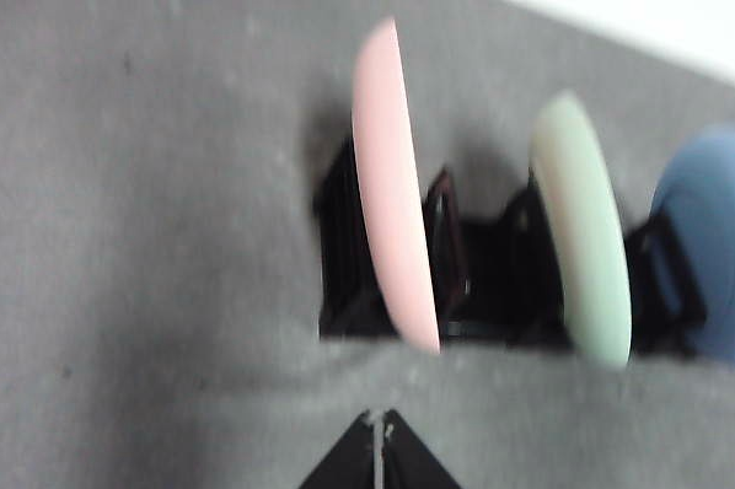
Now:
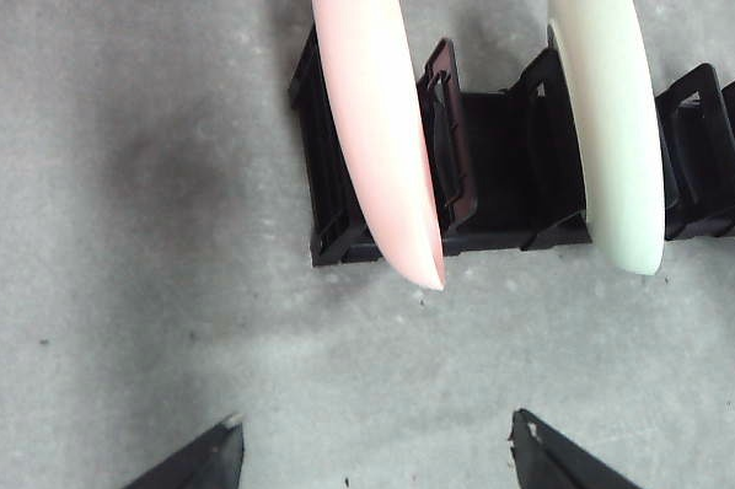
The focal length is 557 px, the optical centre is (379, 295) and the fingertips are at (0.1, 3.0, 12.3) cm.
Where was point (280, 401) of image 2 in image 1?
[276, 453]
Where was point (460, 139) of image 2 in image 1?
[457, 241]
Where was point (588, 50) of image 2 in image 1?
[564, 181]
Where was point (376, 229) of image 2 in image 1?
[386, 288]
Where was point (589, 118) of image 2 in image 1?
[565, 233]
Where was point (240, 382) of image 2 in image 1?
[240, 431]
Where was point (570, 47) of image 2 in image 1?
[549, 177]
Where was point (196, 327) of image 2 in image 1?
[206, 378]
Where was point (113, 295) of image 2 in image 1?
[137, 341]
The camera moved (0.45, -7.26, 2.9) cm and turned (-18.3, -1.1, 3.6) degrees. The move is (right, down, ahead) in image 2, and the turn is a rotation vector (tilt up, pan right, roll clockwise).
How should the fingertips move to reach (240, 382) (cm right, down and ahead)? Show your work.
Match in image 1: (240, 431)
Lens distortion: small
Corrected for the turn = (240, 431) rotated by (18.3, 1.1, -3.6) degrees = (258, 258)
Parallax in y = 258 - 382 = -124 px
Pixels from centre = 258 - 295 = -37 px
Depth = (focal length · move down - pixels from centre · move ahead) / parallax = (557 · (-7.26) - (-37) · 2.9) / (-124) = (-4043.82 - (-107.3)) / (-124) = -3936.52 / (-124) = 31.7 cm
Right of the camera = (x - centre x) · depth / focal length = (240 - 379) · 31.7 / 557 = -7.9 cm
Down from the camera = (y - centre y) · depth / focal length = (382 - 295) · 31.7 / 557 = 5.0 cm
From the fingertips = (right, down, depth) - fingertips = (-7.9, 5.0, 31.7) - (0.1, 3.0, 12.3) = (-8.0, 2.0, 19.4) cm
Would the fingertips close on that exact spot? no
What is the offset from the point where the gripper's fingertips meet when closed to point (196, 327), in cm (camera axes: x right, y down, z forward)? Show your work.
Match in image 1: (206, 378)
Lens distortion: small
Corrected for the turn = (206, 378) rotated by (18.3, 1.1, -3.6) degrees = (217, 209)
Parallax in y = 209 - 327 = -118 px
Pixels from centre = 209 - 295 = -86 px
Depth = (focal length · move down - pixels from centre · move ahead) / parallax = (557 · (-7.26) - (-86) · 2.9) / (-118) = (-4043.82 - (-249.4)) / (-118) = -3794.42 / (-118) = 32.2 cm
Right of the camera = (x - centre x) · depth / focal length = (196 - 379) · 32.2 / 557 = -10.6 cm
Down from the camera = (y - centre y) · depth / focal length = (327 - 295) · 32.2 / 557 = 1.8 cm
From the fingertips = (right, down, depth) - fingertips = (-10.6, 1.8, 32.2) - (0.1, 3.0, 12.3) = (-10.7, -1.2, 19.9) cm
Would the fingertips close on that exact spot? no
